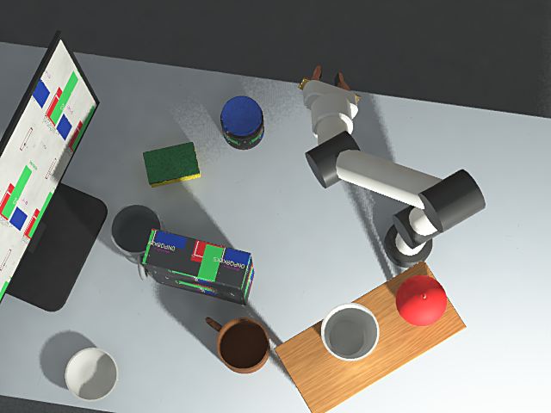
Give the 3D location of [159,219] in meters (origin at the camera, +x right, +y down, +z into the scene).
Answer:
(-0.197, 0.023, 1.754)

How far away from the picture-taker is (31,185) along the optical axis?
1659 millimetres

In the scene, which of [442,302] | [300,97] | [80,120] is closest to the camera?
[442,302]

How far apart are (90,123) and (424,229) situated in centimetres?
68.6

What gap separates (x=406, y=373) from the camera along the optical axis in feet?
5.89

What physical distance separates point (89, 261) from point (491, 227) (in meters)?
0.72

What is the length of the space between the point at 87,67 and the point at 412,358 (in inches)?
32.56

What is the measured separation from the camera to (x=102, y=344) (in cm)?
181.3

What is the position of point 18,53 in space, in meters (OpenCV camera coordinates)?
(-0.482, -0.287, 1.939)

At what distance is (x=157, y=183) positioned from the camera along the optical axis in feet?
6.09

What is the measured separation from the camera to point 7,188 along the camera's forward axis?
156.1cm

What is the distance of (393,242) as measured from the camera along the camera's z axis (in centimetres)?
181.4

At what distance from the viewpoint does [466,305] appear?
1.82 m

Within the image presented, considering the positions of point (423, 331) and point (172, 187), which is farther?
point (172, 187)

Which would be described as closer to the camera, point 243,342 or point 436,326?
point 436,326

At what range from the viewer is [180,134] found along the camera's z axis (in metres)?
1.90

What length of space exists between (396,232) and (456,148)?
8.09 inches
